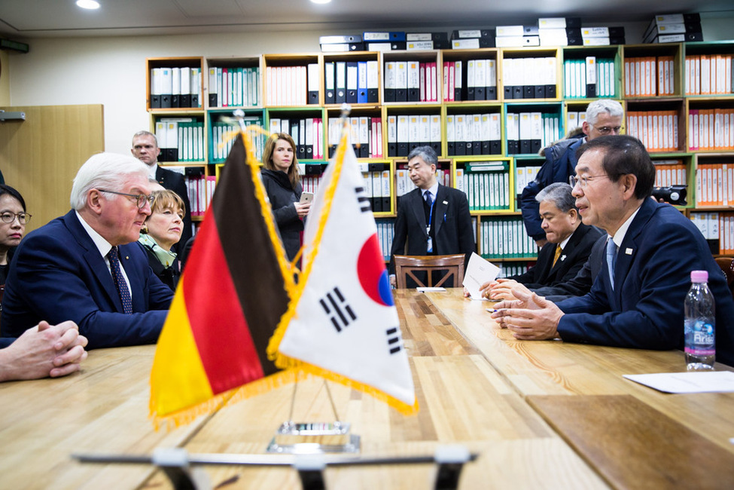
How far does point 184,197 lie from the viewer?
4.29 m

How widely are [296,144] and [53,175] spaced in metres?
2.37

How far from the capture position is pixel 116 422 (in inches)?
35.1

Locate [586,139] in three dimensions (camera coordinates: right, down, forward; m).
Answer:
(1.45, -0.70, 3.44)

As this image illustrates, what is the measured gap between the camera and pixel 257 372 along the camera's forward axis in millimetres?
765

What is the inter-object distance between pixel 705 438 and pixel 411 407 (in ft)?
1.43

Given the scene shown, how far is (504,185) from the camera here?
4371mm

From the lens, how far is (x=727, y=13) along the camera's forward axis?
181 inches

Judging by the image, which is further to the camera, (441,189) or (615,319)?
(441,189)

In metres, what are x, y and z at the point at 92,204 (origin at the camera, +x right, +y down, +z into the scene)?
(-0.87, -0.13, 1.64)

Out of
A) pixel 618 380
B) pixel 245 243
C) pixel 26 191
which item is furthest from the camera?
pixel 26 191

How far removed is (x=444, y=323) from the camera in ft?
6.03

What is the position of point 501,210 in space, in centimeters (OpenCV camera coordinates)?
(113, -29, 435)

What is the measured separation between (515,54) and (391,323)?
419cm

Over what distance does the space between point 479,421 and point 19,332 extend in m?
1.44

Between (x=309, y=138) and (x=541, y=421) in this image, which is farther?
(x=309, y=138)

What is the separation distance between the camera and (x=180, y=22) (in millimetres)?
4547

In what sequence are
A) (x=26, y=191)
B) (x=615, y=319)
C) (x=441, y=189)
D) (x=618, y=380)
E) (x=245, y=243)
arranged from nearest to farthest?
(x=245, y=243) < (x=618, y=380) < (x=615, y=319) < (x=441, y=189) < (x=26, y=191)

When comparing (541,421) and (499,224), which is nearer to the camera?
(541,421)

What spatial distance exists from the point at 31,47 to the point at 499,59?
428 cm

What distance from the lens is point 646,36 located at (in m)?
4.58

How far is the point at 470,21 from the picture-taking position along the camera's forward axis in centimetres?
467

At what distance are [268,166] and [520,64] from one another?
7.45 feet
